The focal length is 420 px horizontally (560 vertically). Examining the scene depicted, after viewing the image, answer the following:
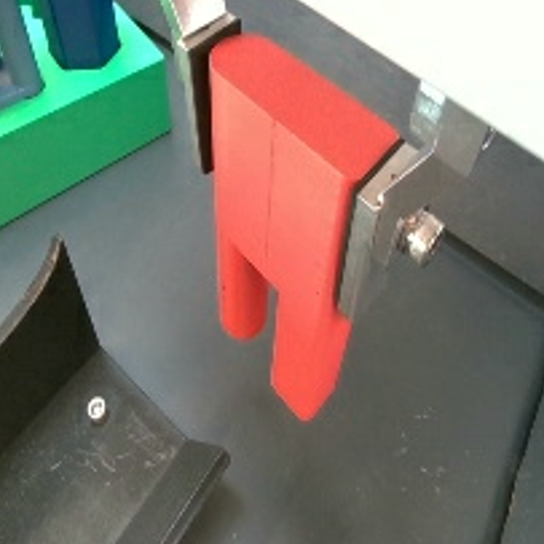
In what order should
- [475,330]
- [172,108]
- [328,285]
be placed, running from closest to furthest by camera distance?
[328,285], [475,330], [172,108]

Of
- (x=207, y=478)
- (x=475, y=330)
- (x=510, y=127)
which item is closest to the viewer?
(x=510, y=127)

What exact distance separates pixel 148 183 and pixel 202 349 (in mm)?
122

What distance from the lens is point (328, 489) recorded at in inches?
8.61

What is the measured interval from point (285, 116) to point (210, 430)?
15.3 centimetres

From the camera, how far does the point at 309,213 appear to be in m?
0.12

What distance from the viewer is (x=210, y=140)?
16.1 cm

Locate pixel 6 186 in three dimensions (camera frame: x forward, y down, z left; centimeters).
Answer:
(27.9, -4.4, 17.9)

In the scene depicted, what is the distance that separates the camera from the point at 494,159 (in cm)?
29.3

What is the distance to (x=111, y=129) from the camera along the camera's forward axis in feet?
1.03

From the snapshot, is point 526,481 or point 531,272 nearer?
point 526,481

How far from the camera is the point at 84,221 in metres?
0.30

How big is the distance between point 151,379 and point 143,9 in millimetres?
309

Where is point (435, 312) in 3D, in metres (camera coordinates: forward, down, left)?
(0.281, 0.020, -0.109)

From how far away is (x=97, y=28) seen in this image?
11.46 inches

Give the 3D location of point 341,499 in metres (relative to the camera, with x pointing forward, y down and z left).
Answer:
(0.217, 0.090, -0.037)

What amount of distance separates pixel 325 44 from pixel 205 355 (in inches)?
8.40

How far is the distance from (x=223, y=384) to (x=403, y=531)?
113 mm

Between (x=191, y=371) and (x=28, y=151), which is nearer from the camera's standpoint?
(x=191, y=371)

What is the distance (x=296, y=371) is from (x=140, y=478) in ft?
0.32

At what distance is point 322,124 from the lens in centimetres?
11.9

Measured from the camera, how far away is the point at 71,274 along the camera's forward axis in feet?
0.66

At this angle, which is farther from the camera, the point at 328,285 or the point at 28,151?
the point at 28,151
